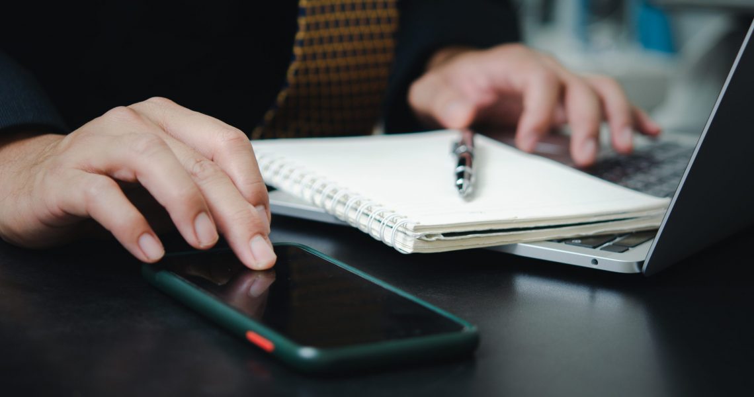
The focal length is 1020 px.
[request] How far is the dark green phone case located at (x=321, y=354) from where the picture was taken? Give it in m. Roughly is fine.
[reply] The camera is 0.37 m from the dark green phone case located at (x=321, y=354).
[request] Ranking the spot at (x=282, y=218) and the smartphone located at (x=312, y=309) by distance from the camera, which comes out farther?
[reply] The spot at (x=282, y=218) is further away.
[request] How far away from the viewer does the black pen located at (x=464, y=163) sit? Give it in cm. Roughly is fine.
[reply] Looks like 55 cm.
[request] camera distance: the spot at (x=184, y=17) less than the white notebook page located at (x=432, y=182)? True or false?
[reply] false
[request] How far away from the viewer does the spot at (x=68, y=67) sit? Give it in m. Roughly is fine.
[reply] Depth: 0.77 m.
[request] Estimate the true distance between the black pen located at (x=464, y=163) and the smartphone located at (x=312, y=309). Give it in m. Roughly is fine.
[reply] It's about 0.18 m.
